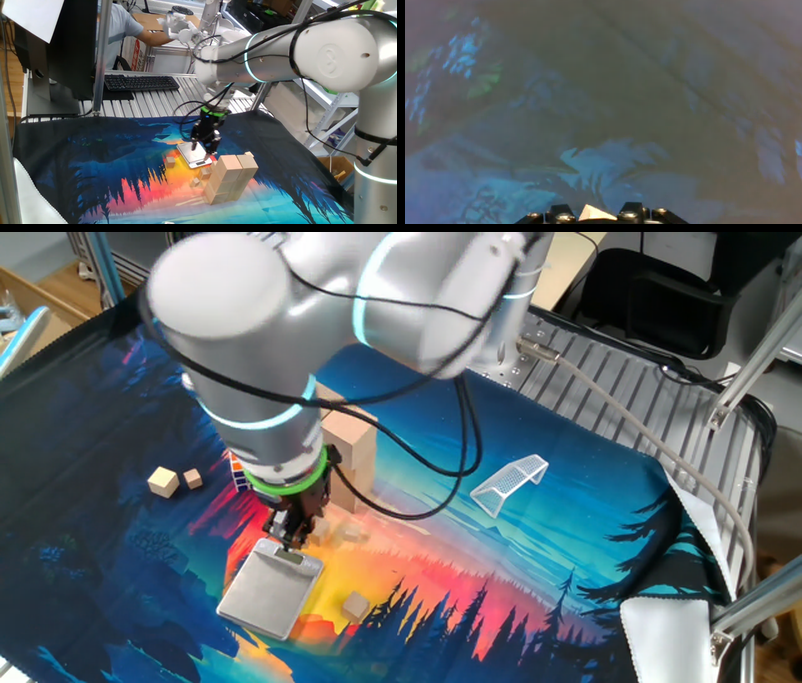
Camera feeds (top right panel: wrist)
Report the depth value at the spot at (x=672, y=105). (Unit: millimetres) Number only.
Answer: 332
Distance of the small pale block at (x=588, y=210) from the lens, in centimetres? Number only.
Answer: 31.5
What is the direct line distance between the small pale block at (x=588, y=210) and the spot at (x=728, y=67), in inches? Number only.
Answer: 7.1
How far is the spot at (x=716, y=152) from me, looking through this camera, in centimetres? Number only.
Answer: 34.0
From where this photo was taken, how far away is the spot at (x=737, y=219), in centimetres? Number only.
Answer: 34.4
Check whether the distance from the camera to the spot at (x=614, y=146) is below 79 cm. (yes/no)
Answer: yes
